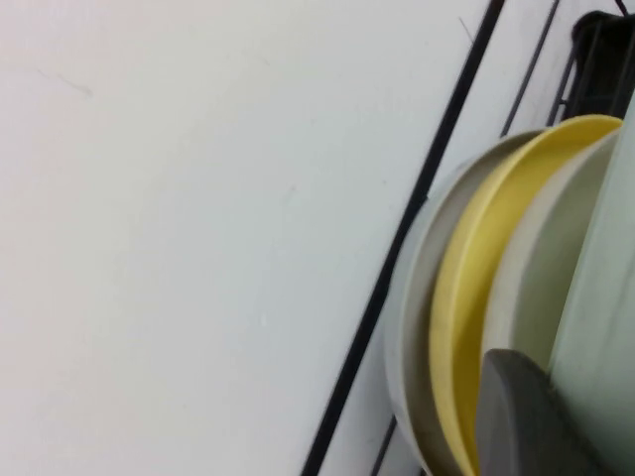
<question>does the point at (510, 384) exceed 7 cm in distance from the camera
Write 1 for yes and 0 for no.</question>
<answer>1</answer>
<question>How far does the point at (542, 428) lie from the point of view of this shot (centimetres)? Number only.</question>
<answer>8.2</answer>
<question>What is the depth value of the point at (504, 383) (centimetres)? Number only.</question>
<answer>9.6</answer>
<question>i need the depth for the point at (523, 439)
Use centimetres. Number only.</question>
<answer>7.9</answer>
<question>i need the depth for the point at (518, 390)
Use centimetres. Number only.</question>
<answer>9.3</answer>
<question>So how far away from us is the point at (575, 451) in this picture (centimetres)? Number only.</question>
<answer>7.7</answer>
